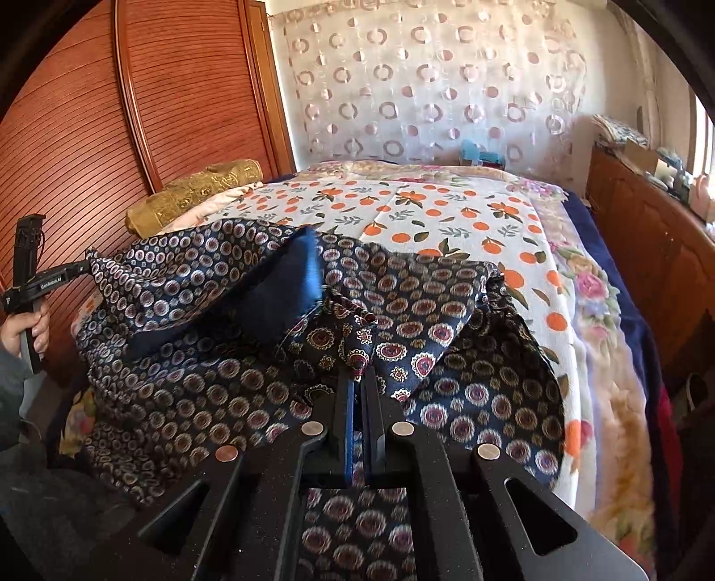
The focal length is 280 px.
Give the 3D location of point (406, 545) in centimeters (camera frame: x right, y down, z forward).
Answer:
(2.4, 10.9, 9.2)

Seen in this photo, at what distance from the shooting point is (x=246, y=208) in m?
0.454

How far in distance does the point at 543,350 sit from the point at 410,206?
256 mm

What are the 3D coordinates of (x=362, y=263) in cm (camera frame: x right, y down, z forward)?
(0.7, -3.4, 21.9)

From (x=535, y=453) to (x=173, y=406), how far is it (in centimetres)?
21.2

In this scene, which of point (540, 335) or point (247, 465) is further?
point (540, 335)

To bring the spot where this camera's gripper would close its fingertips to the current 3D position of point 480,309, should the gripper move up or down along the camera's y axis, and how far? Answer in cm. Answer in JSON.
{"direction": "up", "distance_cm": 3.5}

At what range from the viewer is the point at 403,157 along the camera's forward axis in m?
1.857

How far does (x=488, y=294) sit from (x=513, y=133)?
192.8 centimetres

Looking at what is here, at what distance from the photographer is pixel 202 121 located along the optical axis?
2.709 ft

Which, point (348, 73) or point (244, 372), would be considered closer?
point (244, 372)

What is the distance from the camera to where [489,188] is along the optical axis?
1.011 m

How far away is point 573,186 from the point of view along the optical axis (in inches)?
54.53

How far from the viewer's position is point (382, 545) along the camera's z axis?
0.093 m

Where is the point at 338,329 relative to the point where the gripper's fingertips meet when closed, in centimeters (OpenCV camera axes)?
(-0.9, -2.5, 0.8)

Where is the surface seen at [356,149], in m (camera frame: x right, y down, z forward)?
(0.019, -1.223, 1.944)

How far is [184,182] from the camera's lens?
45.8 cm

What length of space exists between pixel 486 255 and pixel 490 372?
0.142 metres

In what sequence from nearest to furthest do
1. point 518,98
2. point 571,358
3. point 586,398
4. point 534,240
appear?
point 571,358
point 534,240
point 586,398
point 518,98

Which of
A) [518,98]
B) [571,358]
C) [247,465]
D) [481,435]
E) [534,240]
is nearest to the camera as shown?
[247,465]

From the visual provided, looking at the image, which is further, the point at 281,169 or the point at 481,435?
the point at 281,169

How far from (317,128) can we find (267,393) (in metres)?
2.327

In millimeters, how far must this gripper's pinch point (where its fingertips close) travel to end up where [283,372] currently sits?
45

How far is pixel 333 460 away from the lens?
0.068 meters

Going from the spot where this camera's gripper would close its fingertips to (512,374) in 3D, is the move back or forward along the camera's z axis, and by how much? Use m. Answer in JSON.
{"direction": "forward", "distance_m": 0.025}

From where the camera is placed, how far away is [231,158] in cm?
103.6

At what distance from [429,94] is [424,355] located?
202.7 centimetres
